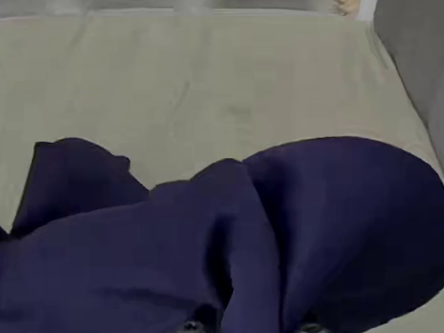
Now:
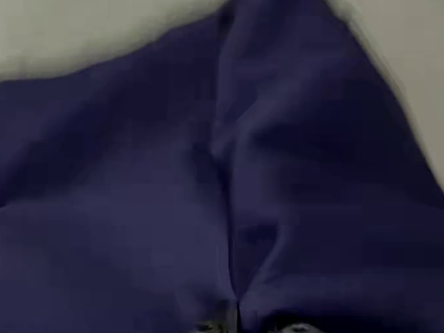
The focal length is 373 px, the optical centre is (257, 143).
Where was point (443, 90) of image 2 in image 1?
out of view
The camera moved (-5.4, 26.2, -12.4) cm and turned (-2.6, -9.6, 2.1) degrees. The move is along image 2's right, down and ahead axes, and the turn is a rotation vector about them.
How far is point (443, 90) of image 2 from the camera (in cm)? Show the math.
Same point in image 1: out of view, so can't triangulate
Depth ≈ 37.1 cm
